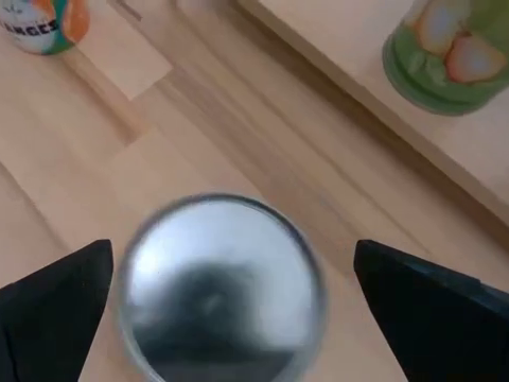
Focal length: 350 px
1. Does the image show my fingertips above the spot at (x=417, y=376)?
Yes.
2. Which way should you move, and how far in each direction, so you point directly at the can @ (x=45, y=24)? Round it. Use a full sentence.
Before approaching the can @ (x=45, y=24), the arm must first move 0.12 meters left and 0.08 meters up.
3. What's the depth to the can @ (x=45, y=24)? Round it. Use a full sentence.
The distance from the camera to the can @ (x=45, y=24) is 0.23 meters.
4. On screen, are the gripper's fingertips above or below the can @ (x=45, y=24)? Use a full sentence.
In the picture, the gripper's fingertips are below the can @ (x=45, y=24).
